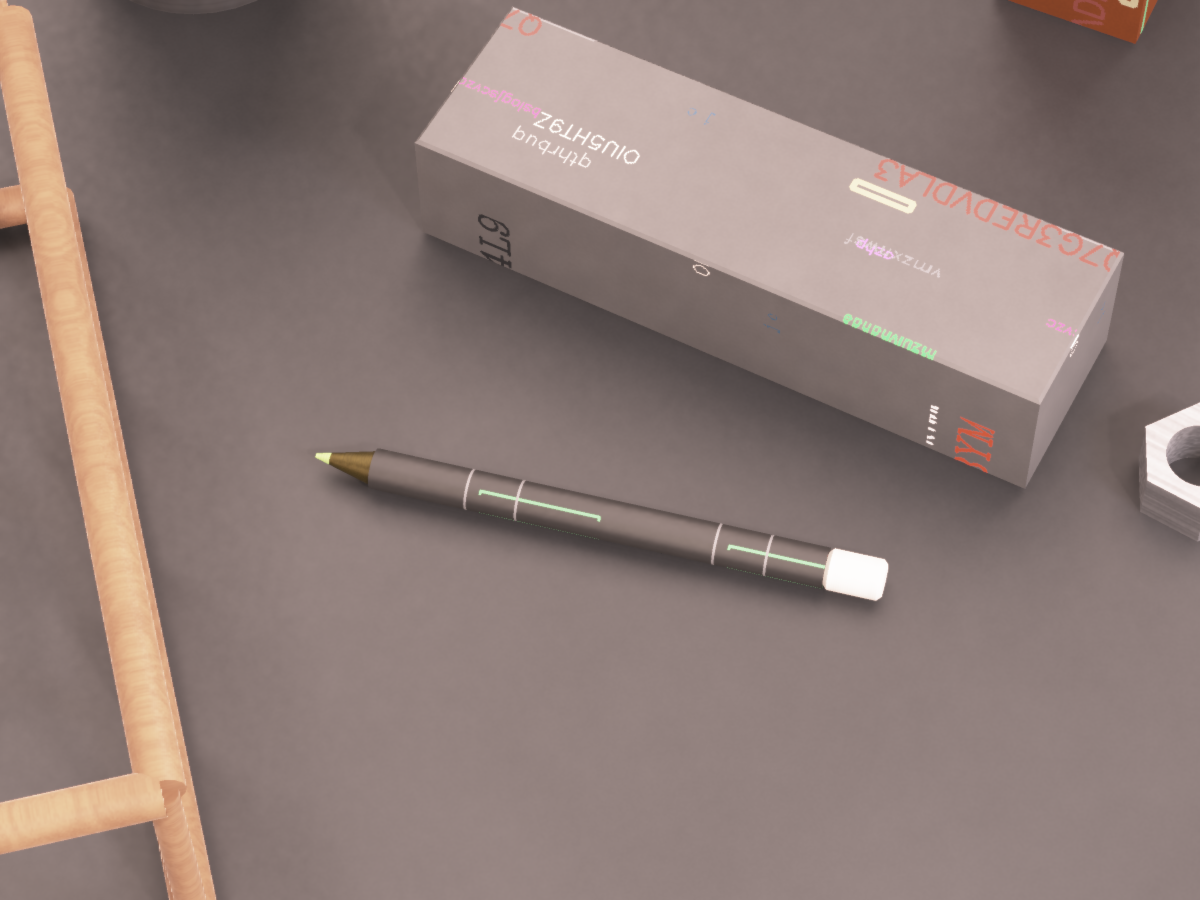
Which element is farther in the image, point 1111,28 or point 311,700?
point 1111,28

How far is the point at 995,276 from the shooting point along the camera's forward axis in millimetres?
757

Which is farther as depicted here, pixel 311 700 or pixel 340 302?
pixel 340 302

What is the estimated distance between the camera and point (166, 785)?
0.64 metres

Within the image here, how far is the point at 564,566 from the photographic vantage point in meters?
0.76

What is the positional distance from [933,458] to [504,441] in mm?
100

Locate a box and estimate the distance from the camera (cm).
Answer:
(768, 244), 76.3 cm

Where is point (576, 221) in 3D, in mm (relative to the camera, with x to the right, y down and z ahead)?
(-5, -53, 773)

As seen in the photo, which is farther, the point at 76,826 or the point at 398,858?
the point at 398,858

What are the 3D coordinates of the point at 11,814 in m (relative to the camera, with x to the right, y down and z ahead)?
(-0.113, 0.070, 0.639)

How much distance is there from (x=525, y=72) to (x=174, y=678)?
0.552 feet

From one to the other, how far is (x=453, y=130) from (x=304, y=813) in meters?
0.17

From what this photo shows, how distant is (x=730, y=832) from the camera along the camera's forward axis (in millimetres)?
721

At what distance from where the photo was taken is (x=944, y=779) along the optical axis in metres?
0.73

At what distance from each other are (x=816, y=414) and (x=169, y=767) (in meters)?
0.20

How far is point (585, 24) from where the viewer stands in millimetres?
847

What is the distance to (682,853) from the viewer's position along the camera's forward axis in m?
0.72

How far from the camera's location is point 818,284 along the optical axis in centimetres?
75.6
